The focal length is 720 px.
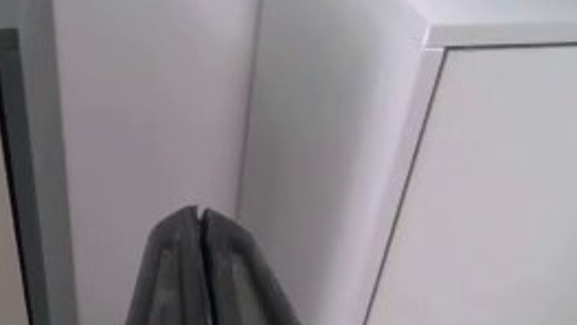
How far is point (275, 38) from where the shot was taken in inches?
22.75

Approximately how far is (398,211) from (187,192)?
0.365m

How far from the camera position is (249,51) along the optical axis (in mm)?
641

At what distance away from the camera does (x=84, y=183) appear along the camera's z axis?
67.7cm

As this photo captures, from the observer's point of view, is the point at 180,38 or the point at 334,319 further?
the point at 180,38

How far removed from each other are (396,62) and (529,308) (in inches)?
6.98

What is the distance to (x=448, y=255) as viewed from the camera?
40.1 centimetres

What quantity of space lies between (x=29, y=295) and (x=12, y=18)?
14.0cm

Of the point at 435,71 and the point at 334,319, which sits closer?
the point at 435,71

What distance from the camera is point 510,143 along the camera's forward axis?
1.195ft

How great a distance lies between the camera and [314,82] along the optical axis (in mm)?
482

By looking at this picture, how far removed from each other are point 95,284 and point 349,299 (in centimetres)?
41.5

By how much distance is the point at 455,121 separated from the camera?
0.354 metres

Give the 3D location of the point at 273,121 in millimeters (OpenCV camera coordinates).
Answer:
(-15, -31, 590)

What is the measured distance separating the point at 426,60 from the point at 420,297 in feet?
0.468

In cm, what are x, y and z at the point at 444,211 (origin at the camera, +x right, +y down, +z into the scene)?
(7.5, 2.6, 38.2)

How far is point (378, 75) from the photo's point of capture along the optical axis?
1.259 ft

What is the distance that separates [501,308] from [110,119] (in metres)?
0.372

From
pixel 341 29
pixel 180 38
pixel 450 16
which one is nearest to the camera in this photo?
pixel 450 16

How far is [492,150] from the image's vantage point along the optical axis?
0.365 m

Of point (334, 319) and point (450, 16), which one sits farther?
point (334, 319)

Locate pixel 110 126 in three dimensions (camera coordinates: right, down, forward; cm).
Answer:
(-16.3, -3.4, 65.2)

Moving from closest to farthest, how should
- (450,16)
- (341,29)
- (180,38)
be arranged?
(450,16)
(341,29)
(180,38)
